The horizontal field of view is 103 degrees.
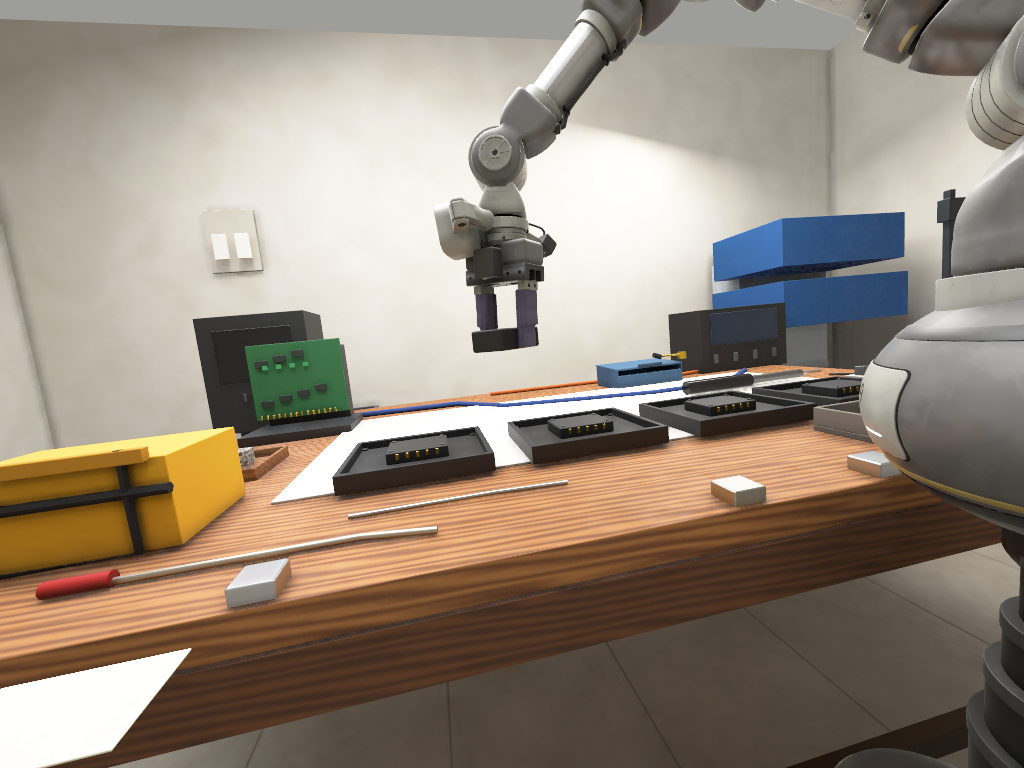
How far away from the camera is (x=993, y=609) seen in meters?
1.266

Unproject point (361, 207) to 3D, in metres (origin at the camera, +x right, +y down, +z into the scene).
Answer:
(-0.796, -0.933, 2.153)

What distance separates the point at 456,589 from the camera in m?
0.452

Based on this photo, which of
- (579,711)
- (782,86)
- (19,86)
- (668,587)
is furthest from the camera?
(782,86)

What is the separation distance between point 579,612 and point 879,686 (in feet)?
3.804

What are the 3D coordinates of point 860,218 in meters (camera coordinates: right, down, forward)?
(1.699, -0.807, 1.985)

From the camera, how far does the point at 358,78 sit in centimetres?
209.4

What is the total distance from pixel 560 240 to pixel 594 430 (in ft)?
5.863

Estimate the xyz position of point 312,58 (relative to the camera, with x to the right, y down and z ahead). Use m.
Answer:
(-1.002, -1.635, 2.045)

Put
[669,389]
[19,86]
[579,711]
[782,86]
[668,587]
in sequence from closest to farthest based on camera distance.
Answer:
[668,587]
[579,711]
[669,389]
[19,86]
[782,86]

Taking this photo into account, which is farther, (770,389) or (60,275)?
(60,275)

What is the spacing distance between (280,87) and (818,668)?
10.339ft

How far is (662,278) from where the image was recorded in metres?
2.523

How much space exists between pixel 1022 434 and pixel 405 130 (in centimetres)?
250.2

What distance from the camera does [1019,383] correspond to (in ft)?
0.983

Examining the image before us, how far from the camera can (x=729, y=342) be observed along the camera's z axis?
1.813 m

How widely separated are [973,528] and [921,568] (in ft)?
4.292

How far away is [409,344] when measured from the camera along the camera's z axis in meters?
2.265

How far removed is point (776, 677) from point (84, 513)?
1538 mm

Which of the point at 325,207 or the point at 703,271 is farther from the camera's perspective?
the point at 703,271

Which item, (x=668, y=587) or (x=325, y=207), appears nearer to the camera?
(x=668, y=587)

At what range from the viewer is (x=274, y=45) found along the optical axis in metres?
2.008

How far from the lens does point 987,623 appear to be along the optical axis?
121.5cm
